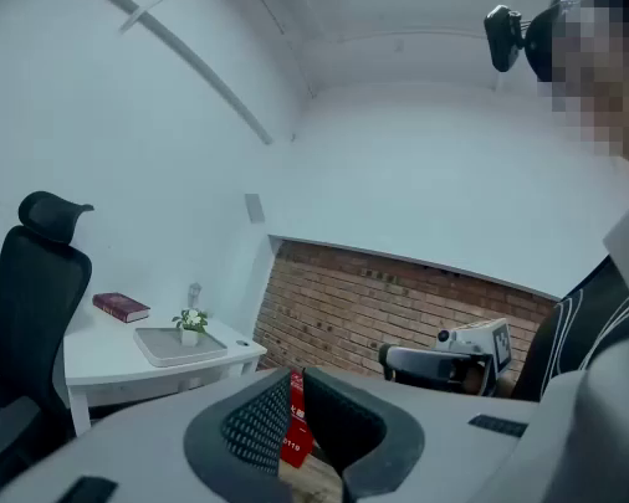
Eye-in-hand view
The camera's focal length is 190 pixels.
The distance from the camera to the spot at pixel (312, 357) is 109 cm.
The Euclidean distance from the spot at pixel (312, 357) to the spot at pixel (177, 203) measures 123 cm.
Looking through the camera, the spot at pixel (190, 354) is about 49 cm away.
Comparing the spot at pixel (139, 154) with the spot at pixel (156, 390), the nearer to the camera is the spot at pixel (139, 154).
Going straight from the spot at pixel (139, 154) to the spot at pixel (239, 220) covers 73 cm.
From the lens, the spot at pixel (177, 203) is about 86 cm away.
